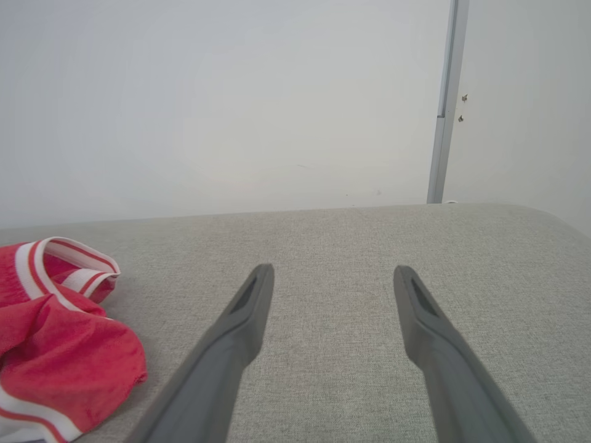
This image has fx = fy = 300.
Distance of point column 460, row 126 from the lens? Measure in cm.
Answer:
approximately 58.5 centimeters
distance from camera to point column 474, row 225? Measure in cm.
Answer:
approximately 36.5 centimeters
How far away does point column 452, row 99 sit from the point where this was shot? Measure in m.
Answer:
approximately 0.550 meters
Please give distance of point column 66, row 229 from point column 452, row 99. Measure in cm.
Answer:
approximately 67.7 centimeters
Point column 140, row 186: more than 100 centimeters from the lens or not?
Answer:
no
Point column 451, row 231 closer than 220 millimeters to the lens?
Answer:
no
